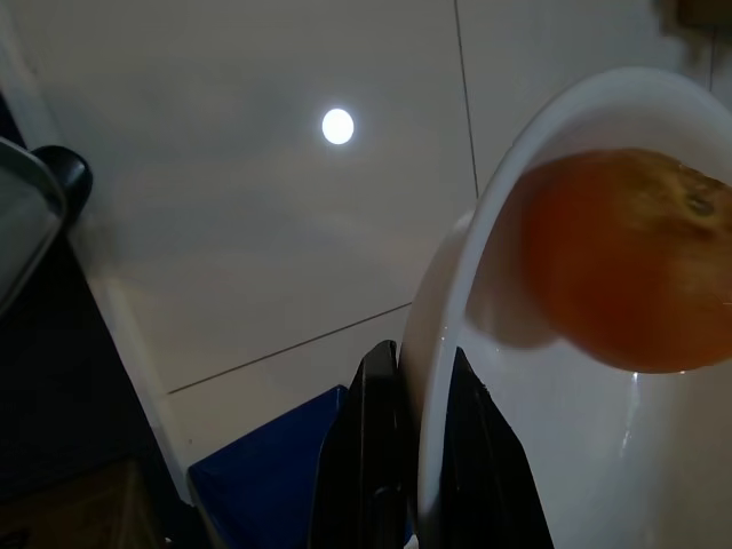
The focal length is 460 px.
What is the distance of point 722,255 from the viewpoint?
0.331 ft

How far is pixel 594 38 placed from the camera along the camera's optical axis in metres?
0.813

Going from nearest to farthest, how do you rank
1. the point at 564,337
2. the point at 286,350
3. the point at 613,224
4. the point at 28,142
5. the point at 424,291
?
the point at 424,291, the point at 613,224, the point at 564,337, the point at 28,142, the point at 286,350

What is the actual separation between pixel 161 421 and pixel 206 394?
0.238ft

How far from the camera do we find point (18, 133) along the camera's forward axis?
0.516 metres

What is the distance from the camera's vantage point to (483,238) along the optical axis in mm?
74

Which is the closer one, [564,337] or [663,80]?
[663,80]

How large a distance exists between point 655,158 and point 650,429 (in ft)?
0.323

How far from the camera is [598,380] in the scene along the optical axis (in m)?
0.153

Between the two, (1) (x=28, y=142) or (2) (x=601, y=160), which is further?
(1) (x=28, y=142)

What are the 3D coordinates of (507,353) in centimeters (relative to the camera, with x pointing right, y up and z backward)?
(4.1, -2.5, -13.4)

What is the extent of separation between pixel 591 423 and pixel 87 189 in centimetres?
58.0

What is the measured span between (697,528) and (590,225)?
0.385 feet

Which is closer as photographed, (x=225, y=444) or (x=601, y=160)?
(x=601, y=160)

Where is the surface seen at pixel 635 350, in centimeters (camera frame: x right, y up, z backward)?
(6.5, -2.0, -11.2)

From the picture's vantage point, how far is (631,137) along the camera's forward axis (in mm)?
112

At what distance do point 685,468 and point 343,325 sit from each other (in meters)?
0.600

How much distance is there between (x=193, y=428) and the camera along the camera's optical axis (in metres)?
0.695

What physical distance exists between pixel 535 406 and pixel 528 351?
0.018 metres

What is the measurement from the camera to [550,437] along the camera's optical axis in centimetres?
14.5

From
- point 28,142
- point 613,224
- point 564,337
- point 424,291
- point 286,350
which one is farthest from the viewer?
point 286,350

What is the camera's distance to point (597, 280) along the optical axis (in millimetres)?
110

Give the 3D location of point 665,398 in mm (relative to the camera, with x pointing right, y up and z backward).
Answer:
(105, -45, -161)
